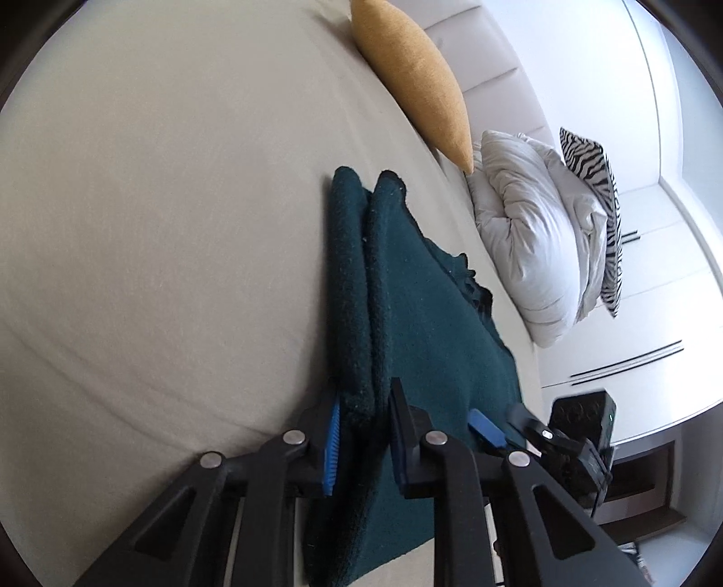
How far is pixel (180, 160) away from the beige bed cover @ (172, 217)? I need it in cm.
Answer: Around 2.9 centimetres, point to point.
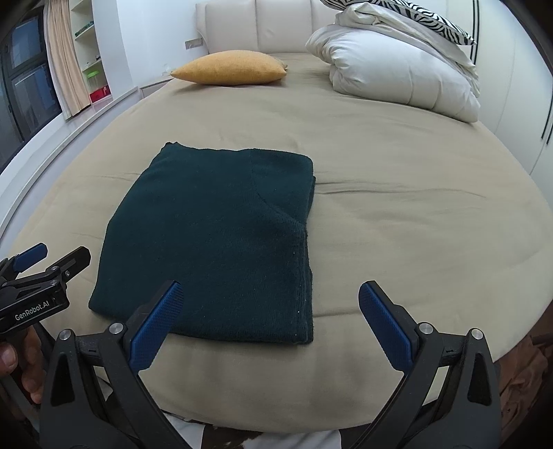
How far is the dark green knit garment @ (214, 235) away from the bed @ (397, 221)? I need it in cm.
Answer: Around 20.7 centimetres, point to point.
